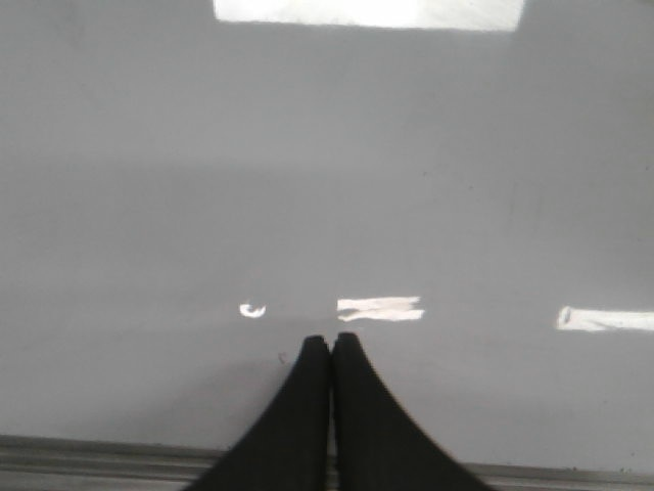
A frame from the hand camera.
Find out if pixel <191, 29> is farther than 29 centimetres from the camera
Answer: no
